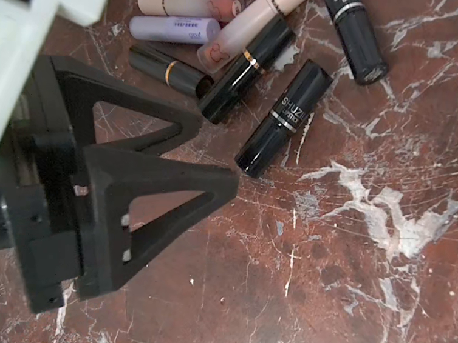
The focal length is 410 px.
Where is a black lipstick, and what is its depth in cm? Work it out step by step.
Position in the image: (288, 116)
Opposite edges: (246, 173), (322, 69)
Span in pixels = sqrt((322 - 246)^2 + (173 - 69)^2) = 129 px
True span: about 7.6 cm
Depth = focal length * true span / span in pixels = 410 * 7.6 / 129 = 24.2 cm
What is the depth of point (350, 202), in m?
0.245
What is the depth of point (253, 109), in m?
0.284
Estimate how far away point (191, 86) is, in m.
0.288
